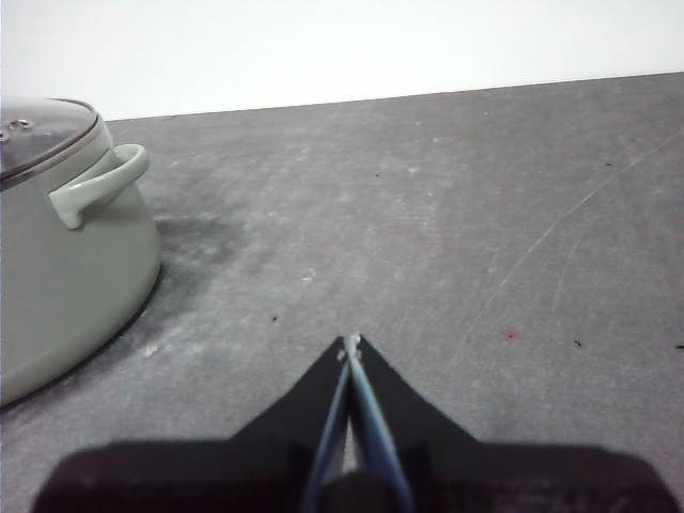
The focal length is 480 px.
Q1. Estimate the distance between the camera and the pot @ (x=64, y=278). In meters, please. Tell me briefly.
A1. About 0.29 m.

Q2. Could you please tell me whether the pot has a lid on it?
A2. Yes, the pot has a lid on it.

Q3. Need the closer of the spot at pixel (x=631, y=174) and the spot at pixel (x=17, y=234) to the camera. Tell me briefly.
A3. The spot at pixel (x=17, y=234), by the look of it.

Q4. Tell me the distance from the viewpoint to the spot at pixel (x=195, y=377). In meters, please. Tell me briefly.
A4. Roughly 0.30 m.

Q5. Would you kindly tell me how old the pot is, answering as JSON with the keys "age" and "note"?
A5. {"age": null, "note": "The pot's age can't be told from the photo."}

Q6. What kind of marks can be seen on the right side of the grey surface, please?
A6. Pale scratches and small dark and red spots

